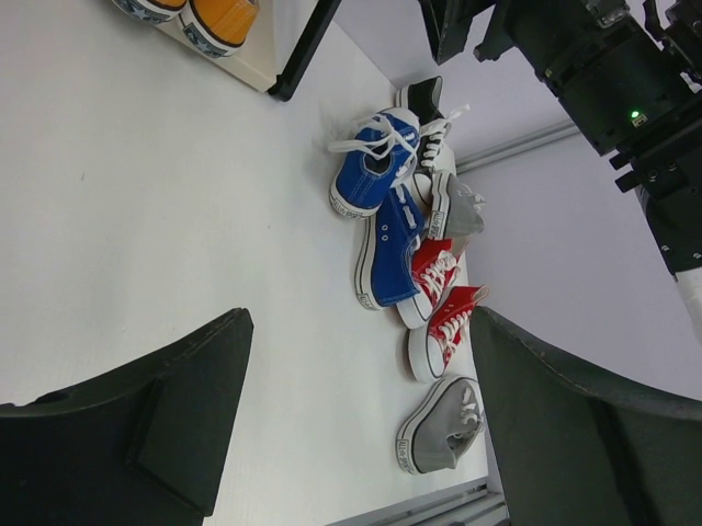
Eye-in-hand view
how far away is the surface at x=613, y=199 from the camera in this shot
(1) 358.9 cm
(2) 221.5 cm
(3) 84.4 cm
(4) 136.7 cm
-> (3)
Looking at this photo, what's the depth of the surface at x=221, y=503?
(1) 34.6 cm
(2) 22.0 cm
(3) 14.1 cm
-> (1)
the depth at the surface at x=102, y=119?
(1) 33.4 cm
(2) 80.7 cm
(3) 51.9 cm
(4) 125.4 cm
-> (1)
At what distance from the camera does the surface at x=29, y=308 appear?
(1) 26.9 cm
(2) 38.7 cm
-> (1)
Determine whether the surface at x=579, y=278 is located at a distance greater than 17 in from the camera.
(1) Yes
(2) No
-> (1)
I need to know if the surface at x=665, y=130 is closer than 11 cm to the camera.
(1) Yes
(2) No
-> (2)
